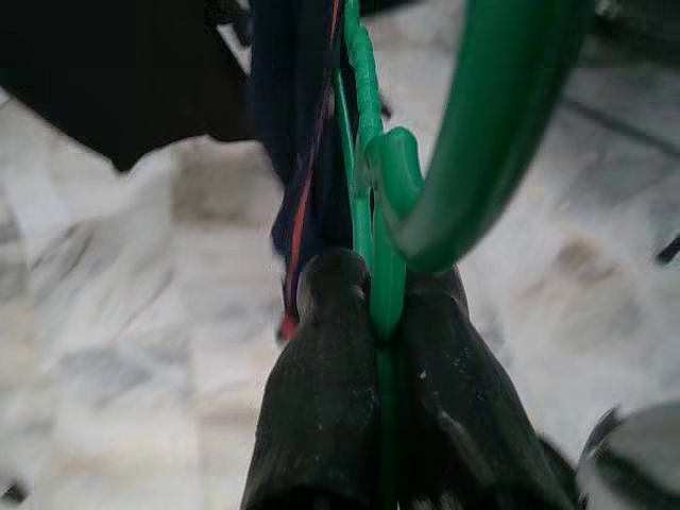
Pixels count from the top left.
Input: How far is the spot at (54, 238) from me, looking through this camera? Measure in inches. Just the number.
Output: 36.9
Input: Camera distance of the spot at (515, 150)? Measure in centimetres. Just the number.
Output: 7.5
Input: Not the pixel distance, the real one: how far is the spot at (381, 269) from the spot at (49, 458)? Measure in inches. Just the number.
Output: 37.4
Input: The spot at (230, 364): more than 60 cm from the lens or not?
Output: yep
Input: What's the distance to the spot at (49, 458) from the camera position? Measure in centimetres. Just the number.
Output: 77.1
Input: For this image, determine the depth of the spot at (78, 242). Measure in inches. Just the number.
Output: 36.6
